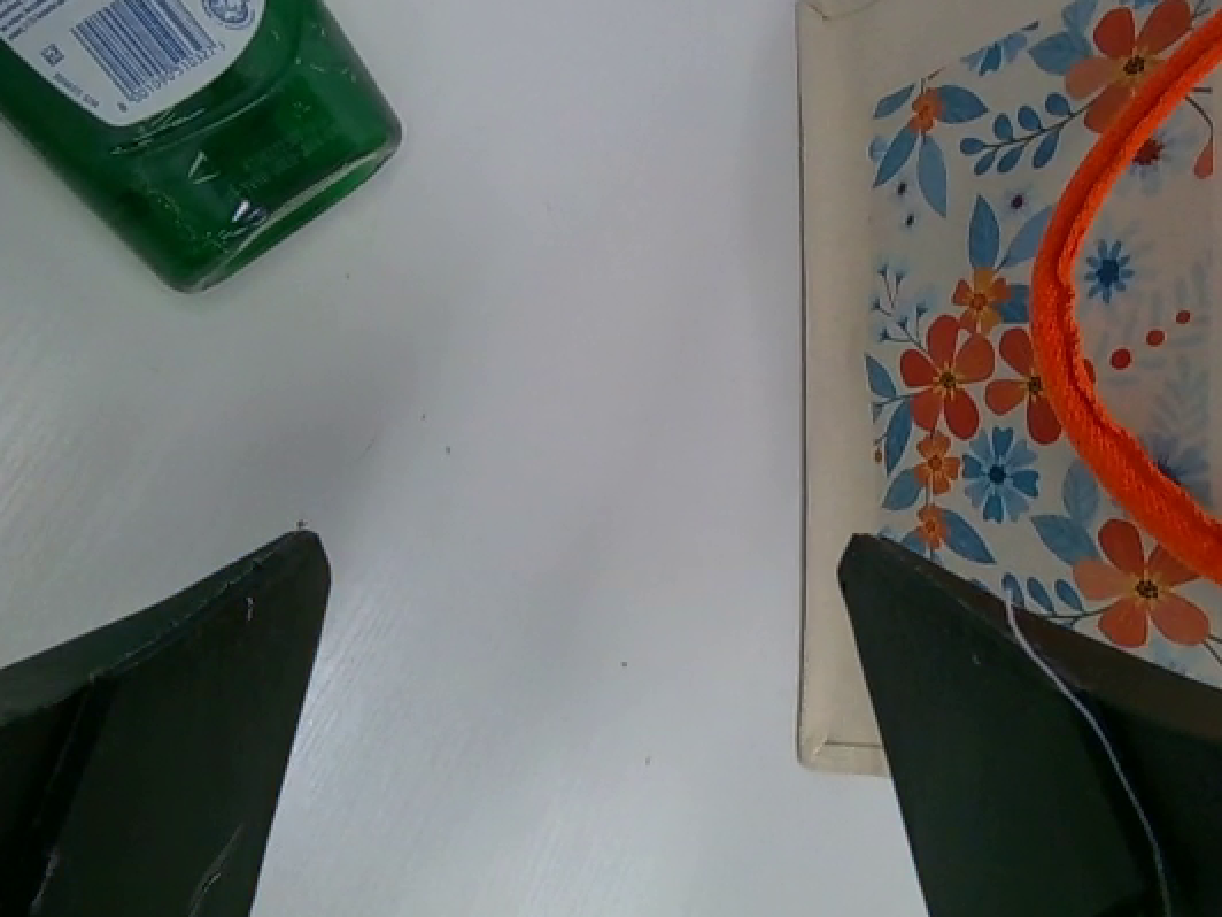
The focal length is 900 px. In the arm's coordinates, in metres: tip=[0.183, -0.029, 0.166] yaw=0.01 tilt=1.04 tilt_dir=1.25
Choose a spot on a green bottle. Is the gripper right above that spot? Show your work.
Green bottle: at (150, 37)
Where the gripper would land: (354, 544)
Offset right in the picture ~ -0.068 m
Offset up in the picture ~ 0.127 m
Picture right, in the arm's axes = (cos(yaw), sin(yaw)) = (cos(0.01), sin(0.01)) = (1.000, 0.010)
Picture up, in the arm's axes = (-sin(yaw), cos(yaw)) = (-0.010, 1.000)
Move = offset right * picture right + offset up * picture up = -0.068 * (1.000, 0.010) + 0.127 * (-0.010, 1.000) = (-0.069, 0.126) m
Goal = tip + move = (0.183, -0.029) + (-0.069, 0.126) = (0.114, 0.097) m
Distance to move = sqrt((-0.069)**2 + 0.126**2) = 0.144 m
Lined up (within 0.02 m)? 0.144 >= 0.02, so no
